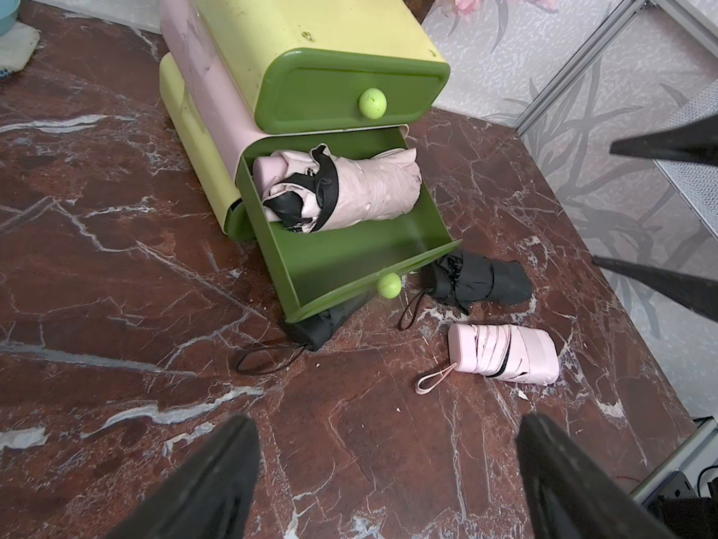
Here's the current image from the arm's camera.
Report the distance the folded pink umbrella at (x=349, y=191) lies ahead of the fingertips along the gripper's heading. Use cm. Answer in a sentence.
Only counting the approach direction, the folded pink umbrella at (x=349, y=191) is forward of the fingertip plane by 23.6cm.
is it lined up with the folded pink umbrella at (x=349, y=191) within 2cm or not
Answer yes or no.
No.
